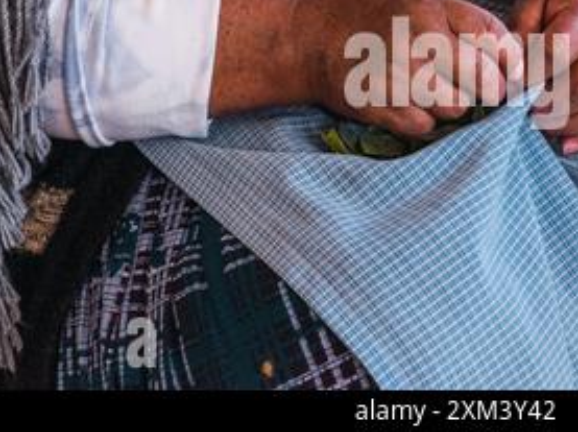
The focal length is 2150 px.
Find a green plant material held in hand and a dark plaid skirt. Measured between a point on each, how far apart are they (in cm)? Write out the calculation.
Green plant material held in hand: at (387, 140), depth ~ 143.0 cm
Dark plaid skirt: at (190, 312), depth ~ 135.6 cm
Gap across the image ~ 16.1 cm
Depth gap = 143.0 - 135.6 = 7.4 cm
Distance = sqrt(gap across the image**2 + depth gap**2) = sqrt(16.1**2 + 7.4**2) = 17.7 cm
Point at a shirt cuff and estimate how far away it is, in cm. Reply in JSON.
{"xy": [132, 59], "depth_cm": 139.6}
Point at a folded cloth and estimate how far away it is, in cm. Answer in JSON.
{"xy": [549, 247], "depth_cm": 141.0}
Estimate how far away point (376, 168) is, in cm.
137.6
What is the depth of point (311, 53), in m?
1.41
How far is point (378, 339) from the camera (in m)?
1.30
